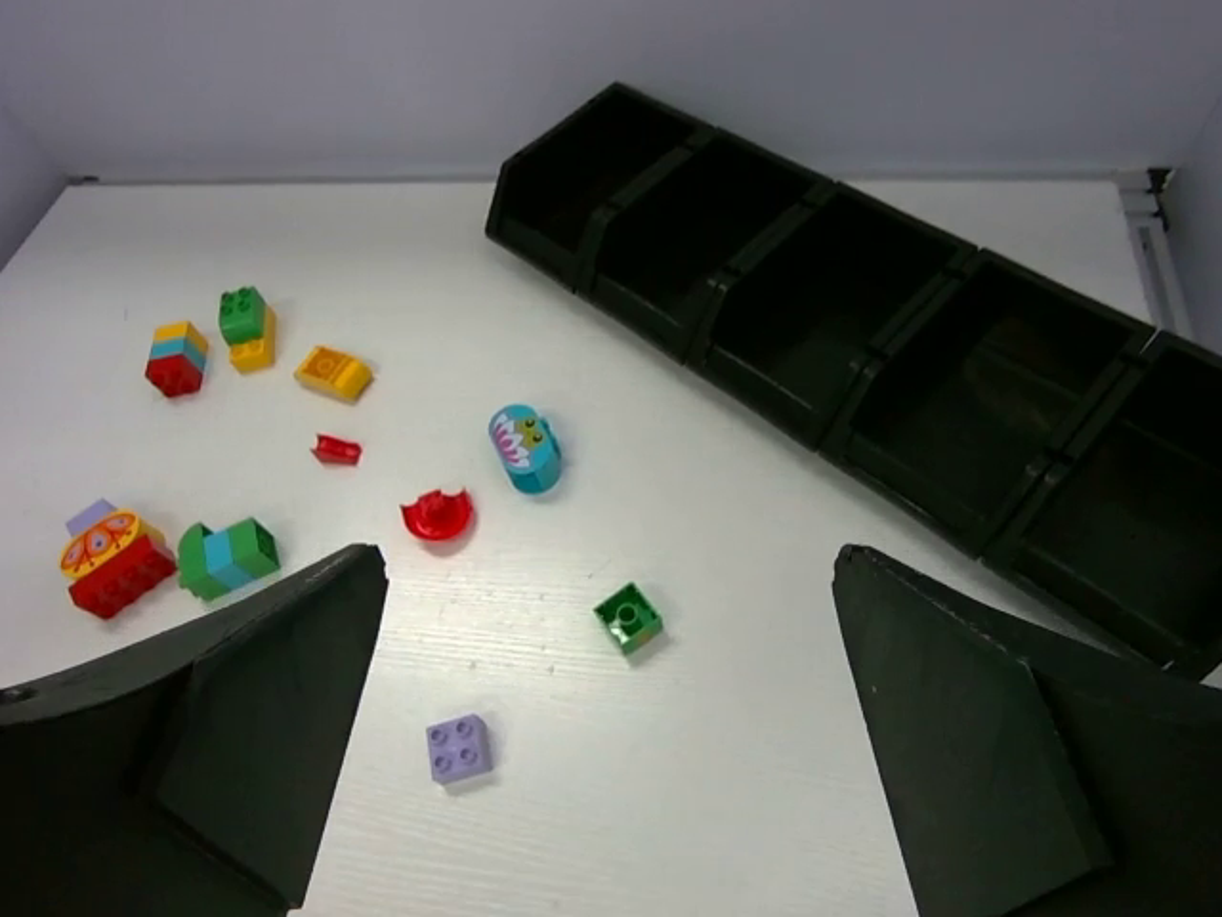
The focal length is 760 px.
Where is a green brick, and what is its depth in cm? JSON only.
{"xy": [627, 618], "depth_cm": 48.2}
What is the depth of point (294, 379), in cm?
65.1
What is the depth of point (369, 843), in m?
0.44
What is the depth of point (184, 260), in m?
0.76
